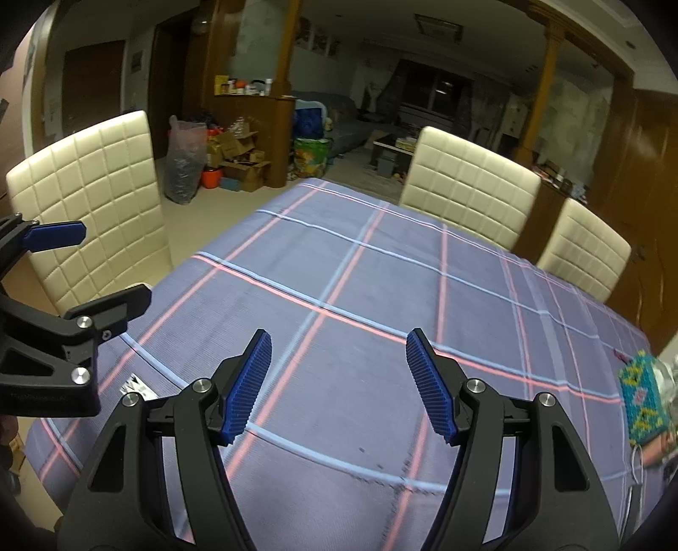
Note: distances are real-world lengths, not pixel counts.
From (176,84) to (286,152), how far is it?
1786mm

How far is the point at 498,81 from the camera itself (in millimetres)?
3482

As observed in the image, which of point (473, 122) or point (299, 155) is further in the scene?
point (473, 122)

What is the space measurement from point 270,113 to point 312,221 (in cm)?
200.5

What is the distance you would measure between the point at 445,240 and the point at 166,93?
11.576ft

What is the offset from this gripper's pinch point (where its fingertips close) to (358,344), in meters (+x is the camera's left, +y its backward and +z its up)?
(-0.022, -0.159, -0.046)

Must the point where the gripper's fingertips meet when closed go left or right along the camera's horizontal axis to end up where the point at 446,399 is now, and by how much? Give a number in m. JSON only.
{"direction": "right", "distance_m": 0.034}

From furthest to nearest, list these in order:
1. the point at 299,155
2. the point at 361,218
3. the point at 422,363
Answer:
1. the point at 299,155
2. the point at 361,218
3. the point at 422,363

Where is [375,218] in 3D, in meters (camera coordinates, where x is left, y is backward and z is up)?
(-0.076, -0.529, 0.110)

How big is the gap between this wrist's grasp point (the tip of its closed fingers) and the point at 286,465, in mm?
142

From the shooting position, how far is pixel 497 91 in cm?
369.2

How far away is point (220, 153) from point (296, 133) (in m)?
0.876

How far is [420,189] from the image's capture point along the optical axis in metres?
0.725

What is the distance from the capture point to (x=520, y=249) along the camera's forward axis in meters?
1.734

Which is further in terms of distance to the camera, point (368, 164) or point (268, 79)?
point (368, 164)

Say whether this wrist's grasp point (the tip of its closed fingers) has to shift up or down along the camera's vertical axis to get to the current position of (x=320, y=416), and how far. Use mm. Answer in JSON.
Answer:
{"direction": "down", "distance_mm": 98}

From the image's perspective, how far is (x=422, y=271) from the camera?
16.41 inches

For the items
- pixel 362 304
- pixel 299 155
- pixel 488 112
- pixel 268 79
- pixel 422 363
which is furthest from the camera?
pixel 488 112

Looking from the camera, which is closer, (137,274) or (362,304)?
(362,304)

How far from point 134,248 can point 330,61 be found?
15.728ft

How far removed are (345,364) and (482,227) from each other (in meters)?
0.661

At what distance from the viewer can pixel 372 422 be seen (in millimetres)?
219

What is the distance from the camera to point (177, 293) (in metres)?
0.289

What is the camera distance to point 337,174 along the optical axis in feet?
9.587

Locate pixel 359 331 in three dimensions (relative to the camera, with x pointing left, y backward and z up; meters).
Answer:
(-0.025, -0.304, -0.070)

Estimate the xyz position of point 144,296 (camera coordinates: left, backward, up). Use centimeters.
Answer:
(9.9, -10.6, -1.3)

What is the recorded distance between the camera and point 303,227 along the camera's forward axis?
1.482ft
